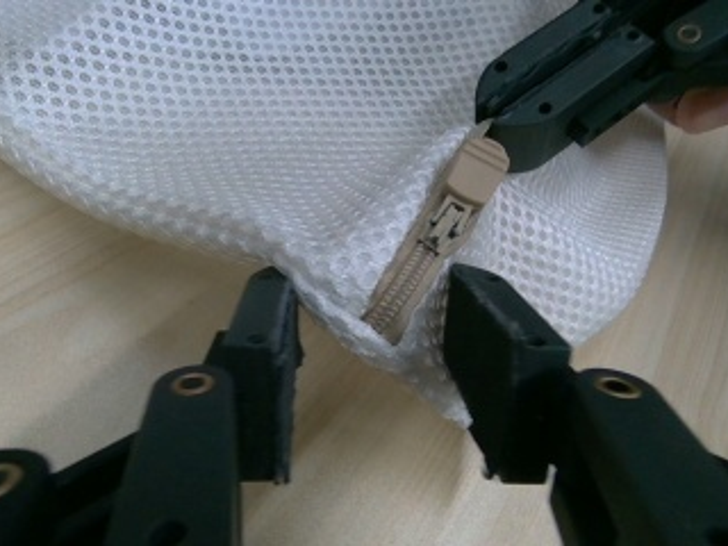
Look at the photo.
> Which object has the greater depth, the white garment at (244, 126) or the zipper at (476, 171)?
The white garment.
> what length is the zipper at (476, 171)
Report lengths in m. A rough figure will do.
0.05 m.
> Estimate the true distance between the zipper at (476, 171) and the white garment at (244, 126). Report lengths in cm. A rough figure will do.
9 cm.
